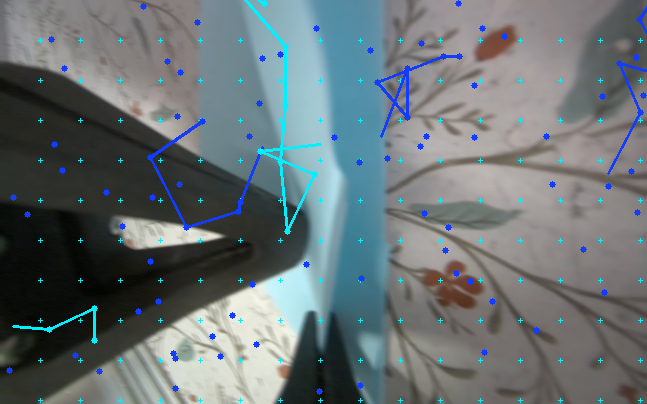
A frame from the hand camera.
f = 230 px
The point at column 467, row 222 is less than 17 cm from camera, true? yes
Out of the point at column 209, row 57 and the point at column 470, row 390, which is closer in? the point at column 470, row 390
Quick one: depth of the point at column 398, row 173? approximately 7.7 cm
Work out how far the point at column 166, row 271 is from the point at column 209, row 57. approximately 10.4 cm
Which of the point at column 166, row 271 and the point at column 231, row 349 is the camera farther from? the point at column 231, row 349
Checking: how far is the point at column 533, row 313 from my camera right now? approximately 6.3 cm
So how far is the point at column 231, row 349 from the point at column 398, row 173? approximately 13.5 cm
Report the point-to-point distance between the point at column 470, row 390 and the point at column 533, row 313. approximately 3.2 cm
